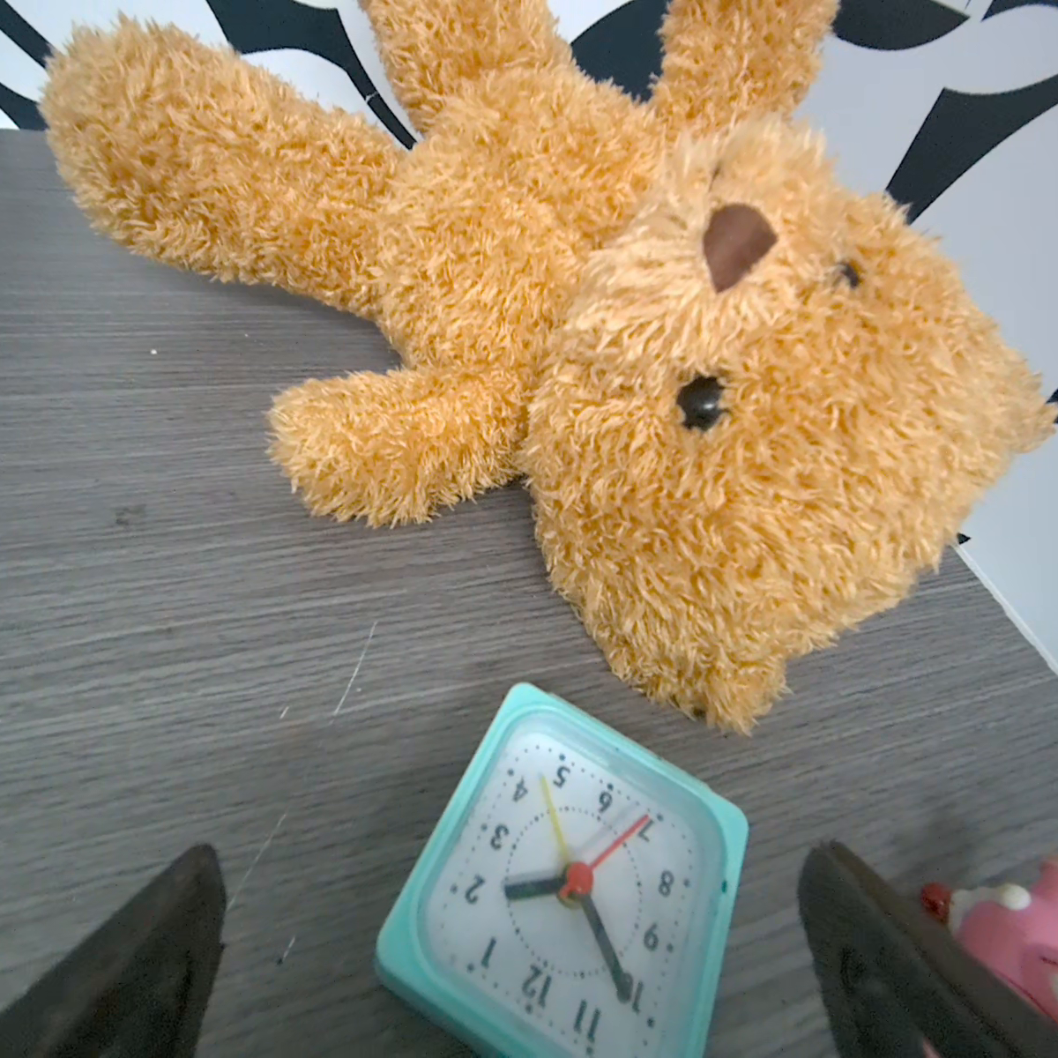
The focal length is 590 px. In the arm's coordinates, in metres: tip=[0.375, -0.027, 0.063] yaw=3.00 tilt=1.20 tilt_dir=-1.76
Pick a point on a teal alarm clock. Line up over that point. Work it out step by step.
Teal alarm clock: pixel (560, 881)
Going straight down, the gripper lands at: (512, 908)
Gap right in the picture ≈ 0.009 m
Gap up in the picture ≈ 0.004 m
Picture right, in the arm's axes = (cos(yaw), sin(yaw)) = (cos(3.00), sin(3.00)) = (-0.990, 0.141)
Picture up, in the arm's axes = (-sin(yaw), cos(yaw)) = (-0.141, -0.990)
Move = gap right × picture right + gap up × picture up = 0.009 × (-0.990, 0.141) + 0.004 × (-0.141, -0.990) = (-0.009, -0.003) m
New position = tip + move = (0.375, -0.027) + (-0.009, -0.003) = (0.366, -0.030) m
Distance to move = √((-0.009)² + (-0.003)²) = 0.009 m
Lined up already (within 0.02 m)? 0.009 < 0.02, so yes
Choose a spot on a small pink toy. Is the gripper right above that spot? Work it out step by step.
Small pink toy: pixel (1038, 936)
Going straight down, the gripper lands at: (512, 908)
Gap right in the picture ≈ 0.117 m
Gap up in the picture ≈ 0.001 m
Picture right, in the arm's axes = (cos(yaw), sin(yaw)) = (cos(3.00), sin(3.00)) = (-0.990, 0.141)
Picture up, in the arm's axes = (-sin(yaw), cos(yaw)) = (-0.141, -0.990)
Move = gap right × picture right + gap up × picture up = 0.117 × (-0.990, 0.141) + 0.001 × (-0.141, -0.990) = (-0.116, 0.016) m
New position = tip + move = (0.375, -0.027) + (-0.116, 0.016) = (0.259, -0.011) m
Distance to move = √((-0.116)² + 0.016²) = 0.117 m
Lined up (within 0.02 m)? 0.117 ≥ 0.02, so no
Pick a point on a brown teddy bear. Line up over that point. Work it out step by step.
Brown teddy bear: pixel (624, 347)
Going straight down, the gripper lands at: (512, 908)
Gap right in the picture ≈ 0.018 m
Gap up in the picture ≈ 0.098 m
Picture right, in the arm's axes = (cos(yaw), sin(yaw)) = (cos(3.00), sin(3.00)) = (-0.990, 0.141)
Picture up, in the arm's axes = (-sin(yaw), cos(yaw)) = (-0.141, -0.990)
Move = gap right × picture right + gap up × picture up = 0.018 × (-0.990, 0.141) + 0.098 × (-0.141, -0.990) = (-0.032, -0.094) m
New position = tip + move = (0.375, -0.027) + (-0.032, -0.094) = (0.343, -0.121) m
Distance to move = √((-0.032)² + (-0.094)²) = 0.099 m
Lined up already (within 0.02 m)? 0.099 ≥ 0.02, so no
